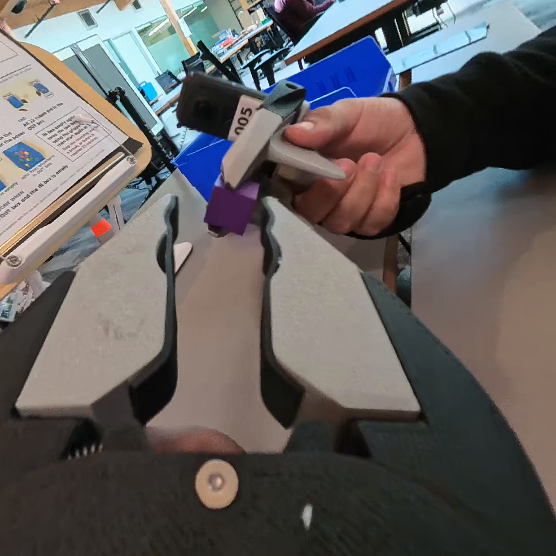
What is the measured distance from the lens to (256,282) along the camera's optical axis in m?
0.377

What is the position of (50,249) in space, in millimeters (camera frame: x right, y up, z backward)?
(-235, 30, -336)

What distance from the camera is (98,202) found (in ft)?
1.249

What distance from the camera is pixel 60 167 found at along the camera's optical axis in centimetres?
36.7

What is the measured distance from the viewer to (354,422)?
69 mm

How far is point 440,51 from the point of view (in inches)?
24.90

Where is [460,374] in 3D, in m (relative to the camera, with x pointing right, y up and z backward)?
(0.033, -0.017, -0.078)

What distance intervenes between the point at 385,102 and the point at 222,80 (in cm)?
12.7

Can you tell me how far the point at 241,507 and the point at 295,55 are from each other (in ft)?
6.569

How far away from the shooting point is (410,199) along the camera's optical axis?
0.264 meters

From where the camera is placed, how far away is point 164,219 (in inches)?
4.28

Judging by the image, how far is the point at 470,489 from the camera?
0.205 feet

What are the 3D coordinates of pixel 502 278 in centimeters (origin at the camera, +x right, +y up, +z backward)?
(14.0, 0.4, -26.2)

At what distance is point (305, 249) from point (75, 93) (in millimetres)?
478

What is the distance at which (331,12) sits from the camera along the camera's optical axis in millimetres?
2349
